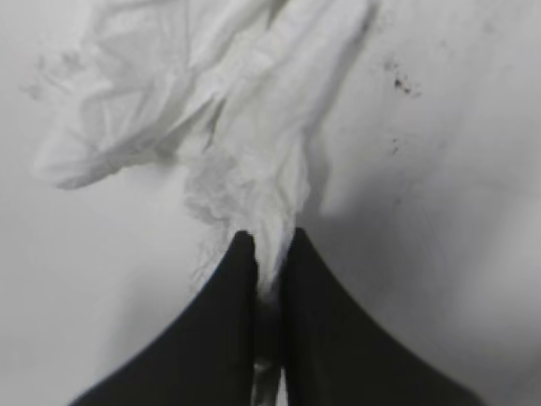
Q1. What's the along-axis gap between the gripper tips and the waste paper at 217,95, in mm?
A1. 14 mm.

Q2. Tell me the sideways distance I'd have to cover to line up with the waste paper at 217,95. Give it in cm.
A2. Left by 1.3 cm.

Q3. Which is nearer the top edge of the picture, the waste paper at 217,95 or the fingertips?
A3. The waste paper at 217,95.

